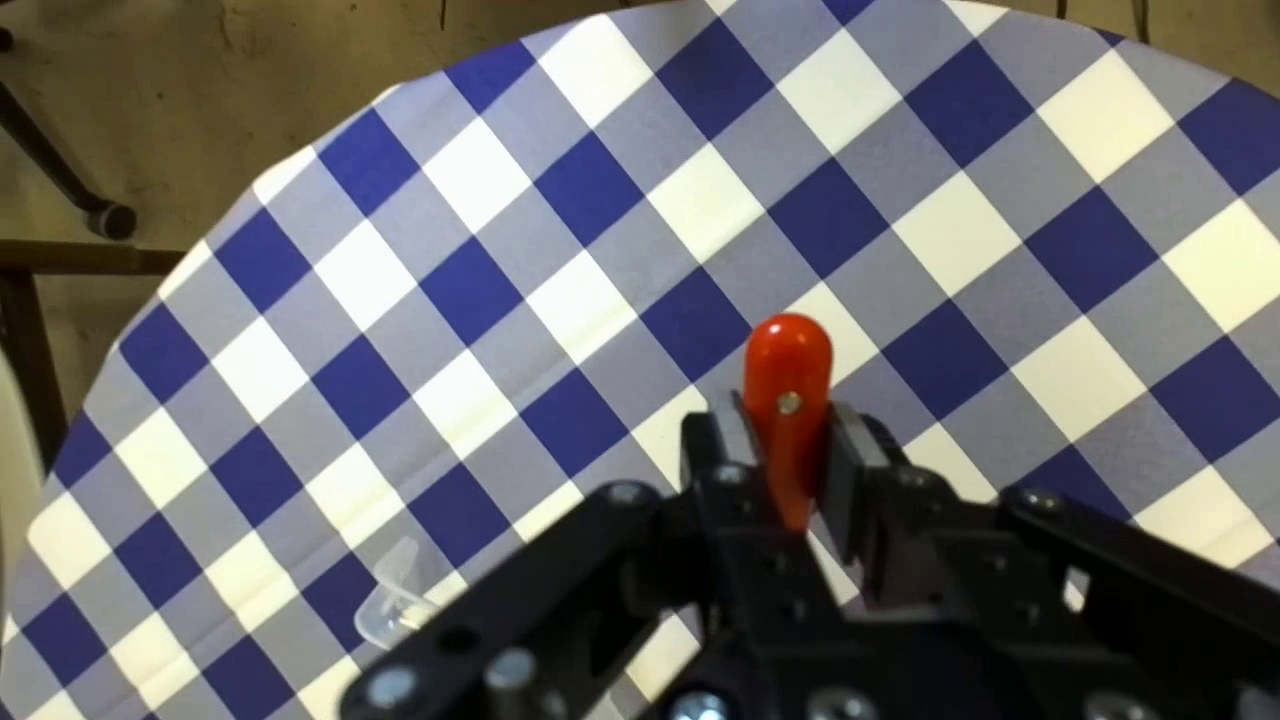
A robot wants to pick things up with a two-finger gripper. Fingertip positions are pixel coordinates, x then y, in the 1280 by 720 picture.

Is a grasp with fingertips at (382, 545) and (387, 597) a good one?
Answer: Yes

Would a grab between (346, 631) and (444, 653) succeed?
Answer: No

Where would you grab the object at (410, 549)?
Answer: [[389, 610], [408, 527]]

